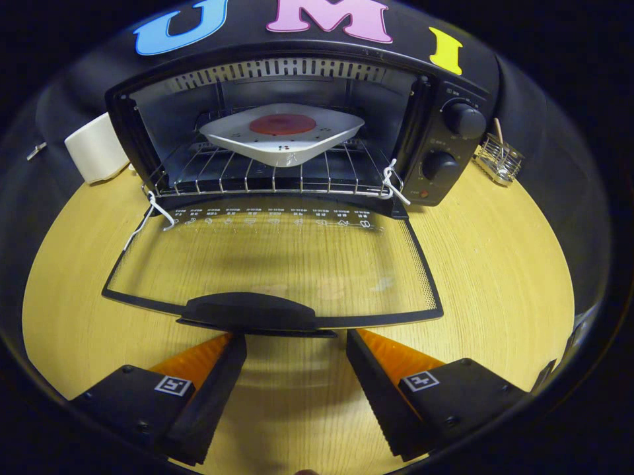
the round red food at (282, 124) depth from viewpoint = 8.1 in
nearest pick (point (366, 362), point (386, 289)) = point (366, 362)
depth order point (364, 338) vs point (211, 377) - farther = point (364, 338)
